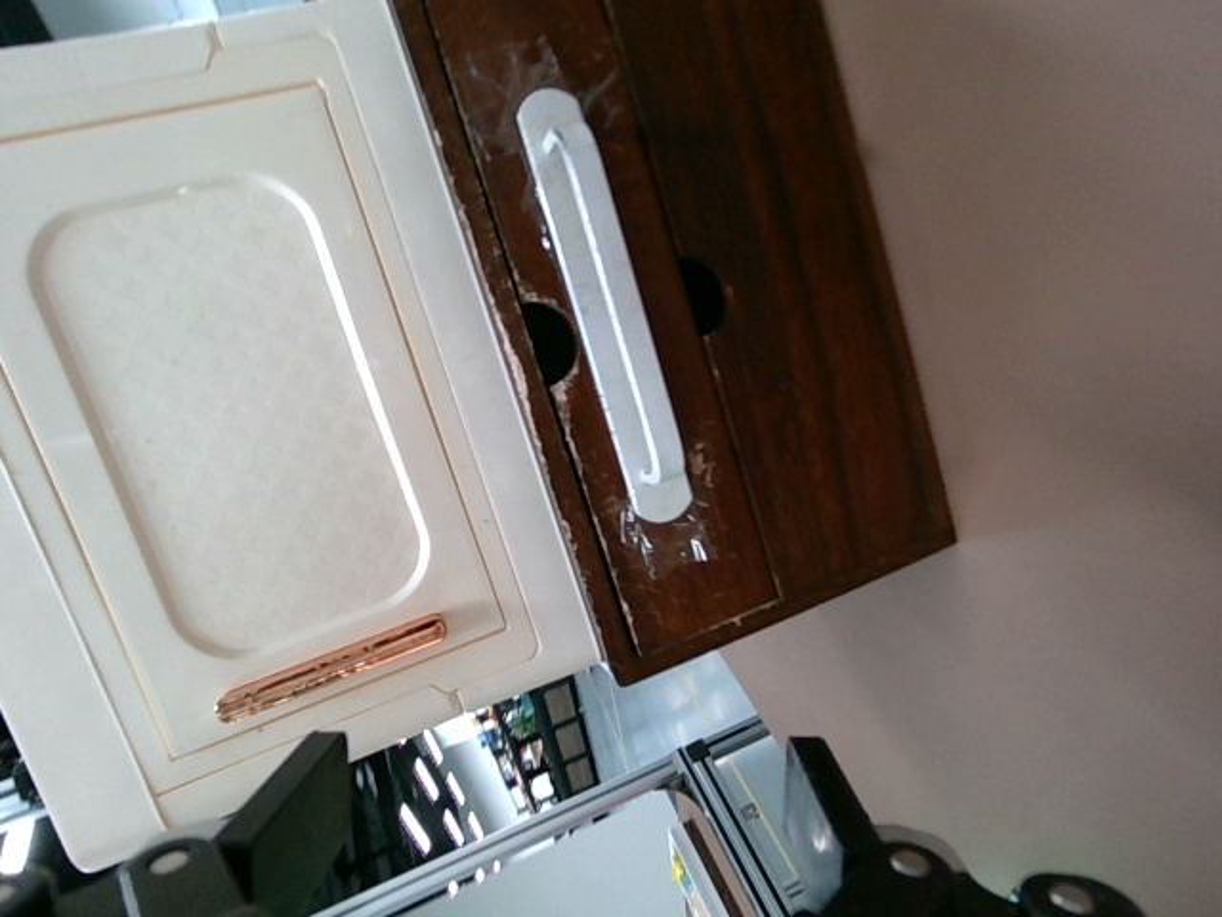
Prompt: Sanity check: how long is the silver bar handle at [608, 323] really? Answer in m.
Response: approximately 0.207 meters

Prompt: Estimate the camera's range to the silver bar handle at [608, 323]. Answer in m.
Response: approximately 0.341 meters

